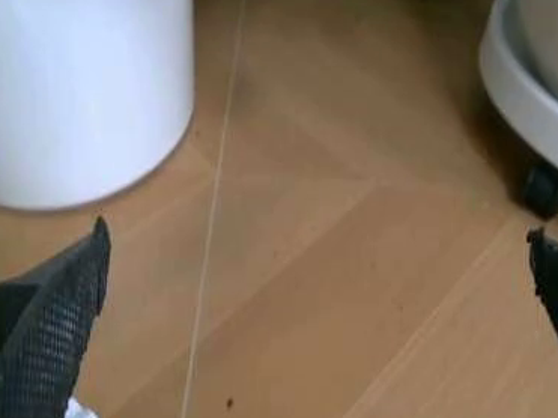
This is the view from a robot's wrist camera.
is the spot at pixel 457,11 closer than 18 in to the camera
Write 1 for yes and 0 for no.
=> 0
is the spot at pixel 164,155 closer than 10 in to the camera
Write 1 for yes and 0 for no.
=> 0
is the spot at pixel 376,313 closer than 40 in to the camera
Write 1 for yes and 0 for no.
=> 1
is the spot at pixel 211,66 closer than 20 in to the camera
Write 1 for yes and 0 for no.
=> 0
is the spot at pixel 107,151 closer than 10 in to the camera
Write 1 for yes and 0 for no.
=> 0
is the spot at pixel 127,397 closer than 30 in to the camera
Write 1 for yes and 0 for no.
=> 1
